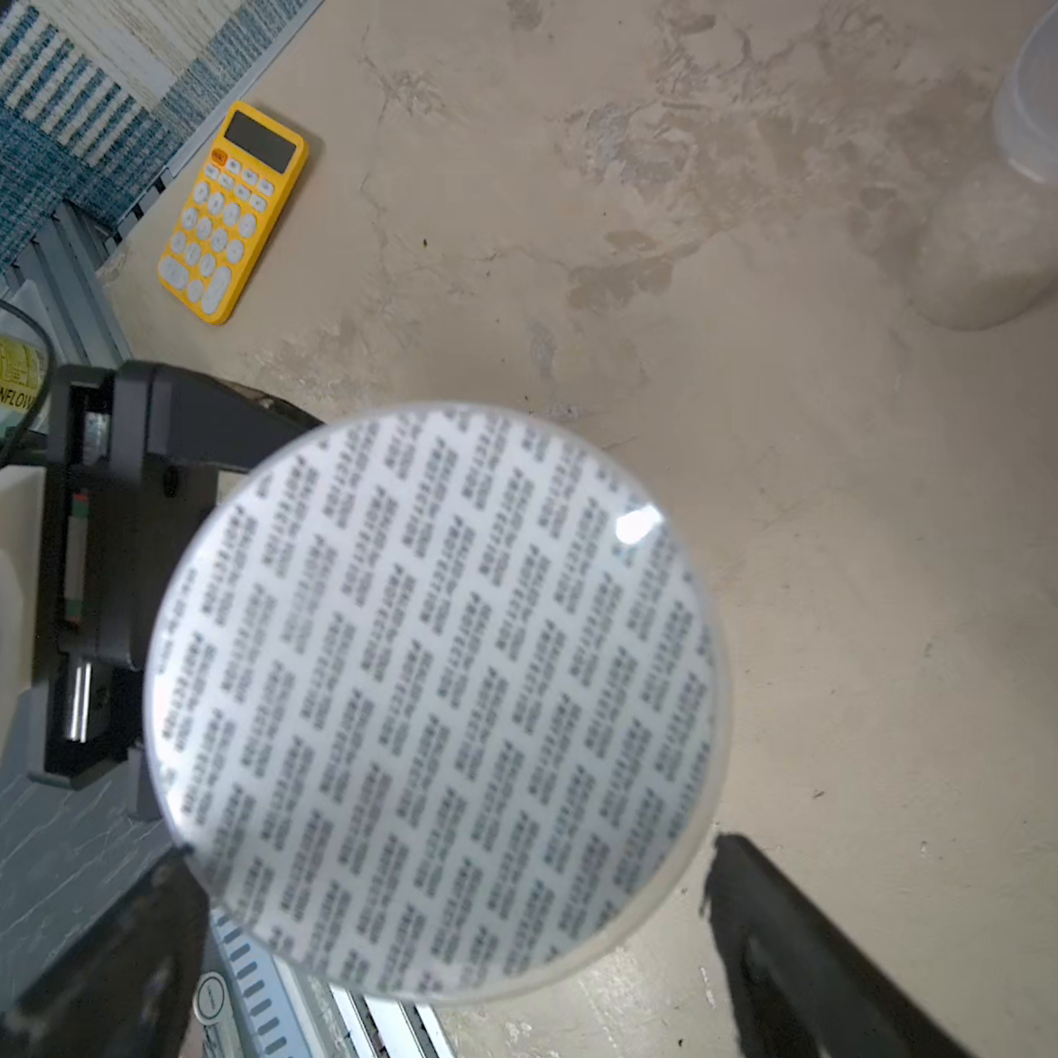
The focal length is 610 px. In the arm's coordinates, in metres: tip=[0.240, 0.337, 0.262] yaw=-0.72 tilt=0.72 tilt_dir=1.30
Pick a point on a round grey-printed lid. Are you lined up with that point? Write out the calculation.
Round grey-printed lid: pixel (438, 719)
Where the gripper would land if lowered straight down: (465, 883)
Offset right in the picture ≈ 0.000 m
Offset up in the picture ≈ 0.024 m
Picture right, in the arm's axes = (cos(yaw), sin(yaw)) = (cos(-0.72), sin(-0.72)) = (0.752, -0.659)
Picture up, in the arm's axes = (-sin(yaw), cos(yaw)) = (0.659, 0.752)
Move = offset right × picture right + offset up × picture up = 0.000 × (0.752, -0.659) + 0.024 × (0.659, 0.752) = (0.016, 0.018) m
New position = tip + move = (0.240, 0.337) + (0.016, 0.018) = (0.256, 0.355) m
Length of the move = √(0.016² + 0.018²) = 0.024 m
Lined up (within 0.02 m)? 0.024 ≥ 0.02, so no
